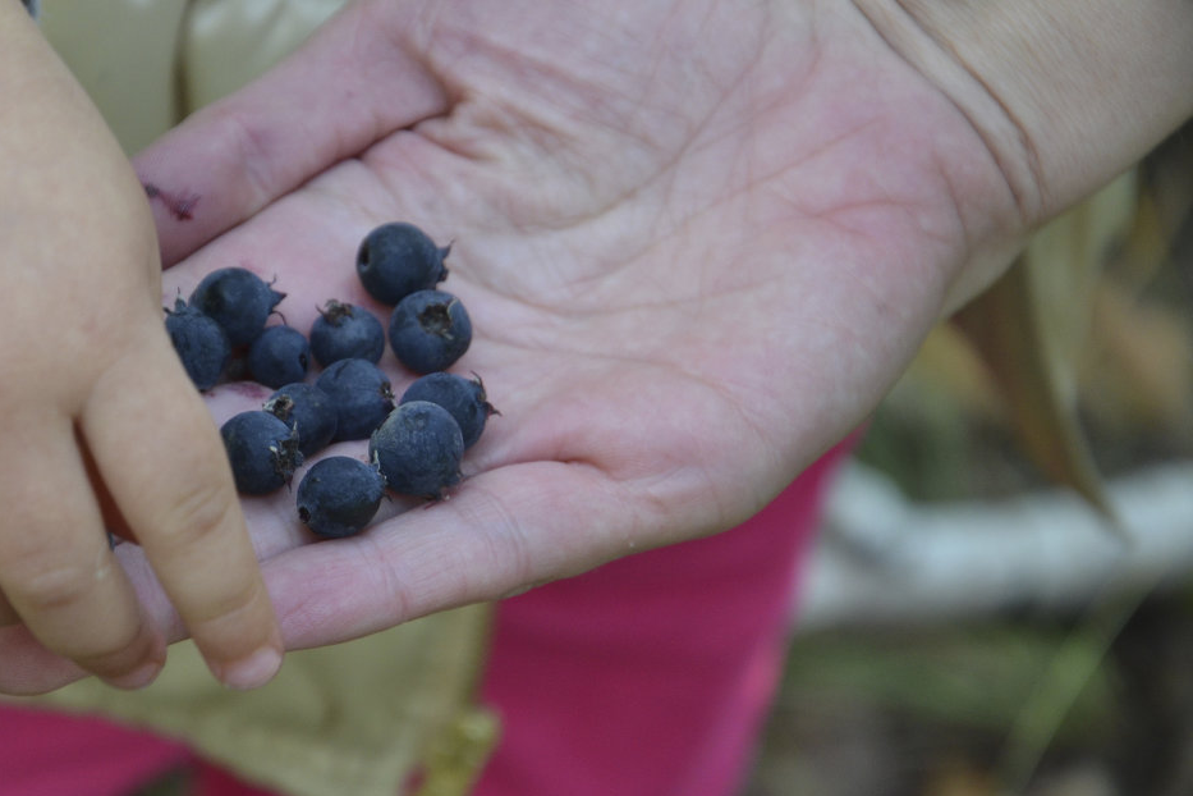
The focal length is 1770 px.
Query: What distance separates the pile of berries from the camera? I need it in centimeters.
Result: 27.0
Query: Measured side to side, is the blueberry located at (418, 449) larger than 3 centimeters?
Result: No
Query: how wide would u say the pile of berries is
I need it in centimeters.
Result: 5.1
Query: Determine the distance from the blueberry located at (418, 449) to the pile of berries located at (340, 382). I need it in centimeters.
Result: 2.9
